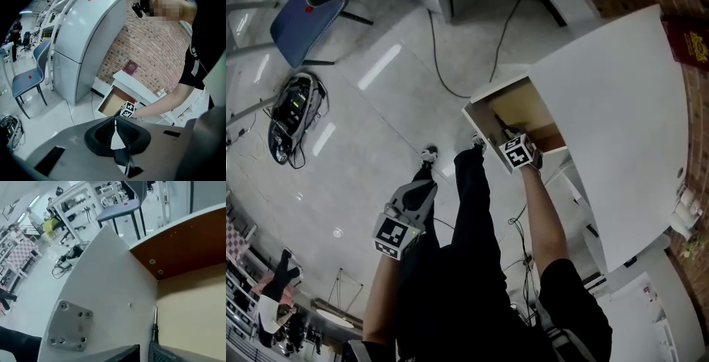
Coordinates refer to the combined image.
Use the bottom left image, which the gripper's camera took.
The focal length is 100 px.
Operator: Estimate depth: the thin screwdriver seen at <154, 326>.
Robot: Roughly 13.4 centimetres from the viewpoint.
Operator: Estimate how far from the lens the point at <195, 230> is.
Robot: It's 10.1 centimetres away.
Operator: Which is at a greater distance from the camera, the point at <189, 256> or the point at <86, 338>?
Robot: The point at <189, 256>, by depth.
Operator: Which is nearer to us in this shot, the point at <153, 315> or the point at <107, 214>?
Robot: The point at <153, 315> is closest.
